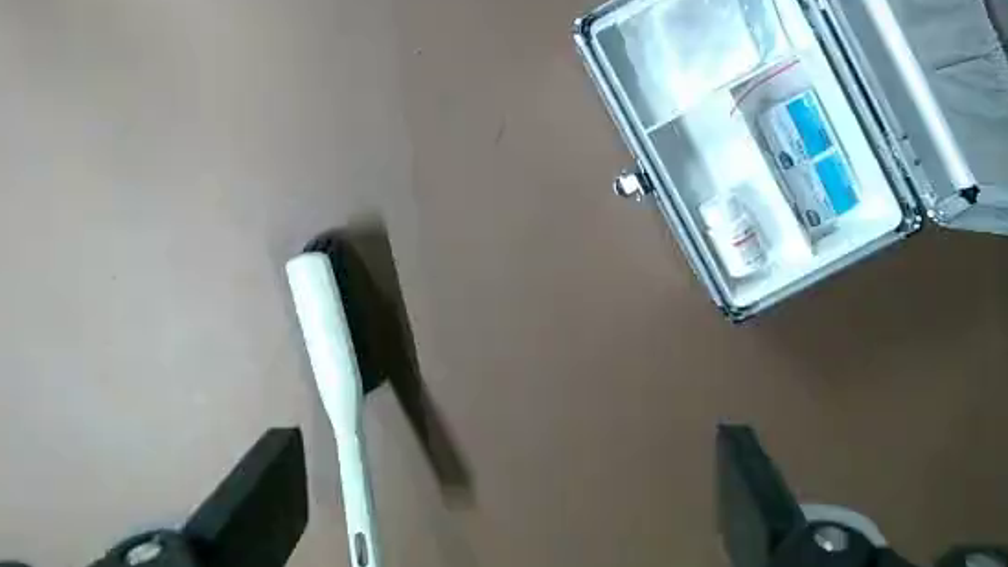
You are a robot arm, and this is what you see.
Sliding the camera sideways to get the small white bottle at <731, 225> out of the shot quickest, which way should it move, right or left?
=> left
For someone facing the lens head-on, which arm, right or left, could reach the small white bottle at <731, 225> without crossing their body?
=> left
